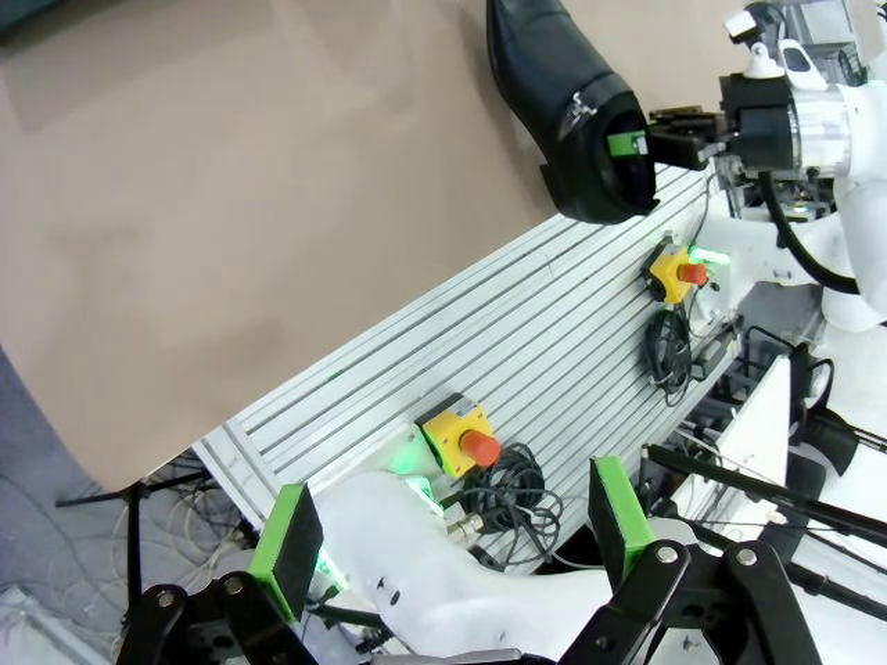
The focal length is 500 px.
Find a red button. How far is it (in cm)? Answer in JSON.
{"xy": [481, 446], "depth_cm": 59.3}
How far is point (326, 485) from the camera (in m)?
0.597
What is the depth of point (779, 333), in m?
2.709
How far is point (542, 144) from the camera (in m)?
0.448
